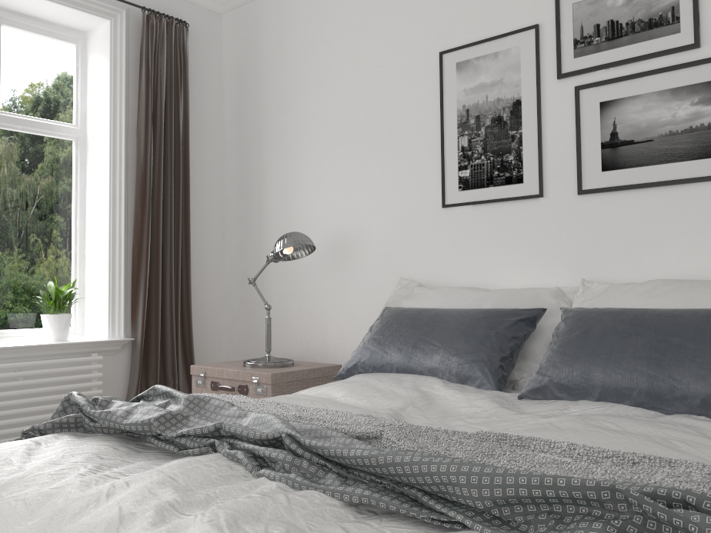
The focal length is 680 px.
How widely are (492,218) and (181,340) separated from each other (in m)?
2.15

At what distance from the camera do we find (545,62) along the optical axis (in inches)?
124

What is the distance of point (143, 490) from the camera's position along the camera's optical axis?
1.43 m

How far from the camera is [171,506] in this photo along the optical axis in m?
1.35

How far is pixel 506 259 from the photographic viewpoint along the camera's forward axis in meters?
3.27

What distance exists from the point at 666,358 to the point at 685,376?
0.28 feet

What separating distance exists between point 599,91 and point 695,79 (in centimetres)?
38

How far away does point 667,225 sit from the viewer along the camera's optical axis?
280 centimetres

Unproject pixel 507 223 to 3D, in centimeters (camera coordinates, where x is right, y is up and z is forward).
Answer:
(72, 21, 327)

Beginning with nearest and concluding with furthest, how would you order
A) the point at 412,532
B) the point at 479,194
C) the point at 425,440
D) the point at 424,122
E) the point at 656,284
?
the point at 412,532, the point at 425,440, the point at 656,284, the point at 479,194, the point at 424,122

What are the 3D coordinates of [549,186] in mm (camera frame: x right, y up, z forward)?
(885, 366, 3134)

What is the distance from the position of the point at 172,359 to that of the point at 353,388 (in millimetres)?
1874

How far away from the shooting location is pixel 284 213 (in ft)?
14.0

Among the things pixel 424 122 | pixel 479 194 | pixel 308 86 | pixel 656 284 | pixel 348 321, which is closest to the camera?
pixel 656 284

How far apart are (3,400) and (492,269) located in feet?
8.54

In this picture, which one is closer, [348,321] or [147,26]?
[348,321]

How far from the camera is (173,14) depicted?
4.43 meters

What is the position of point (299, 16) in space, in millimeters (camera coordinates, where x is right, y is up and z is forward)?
(-348, 1557, 4225)

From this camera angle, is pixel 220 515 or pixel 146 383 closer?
pixel 220 515

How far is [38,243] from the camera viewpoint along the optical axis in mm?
4063

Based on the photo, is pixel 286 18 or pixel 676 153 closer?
pixel 676 153

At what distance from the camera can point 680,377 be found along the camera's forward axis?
211 centimetres

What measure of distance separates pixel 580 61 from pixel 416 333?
1.42 m
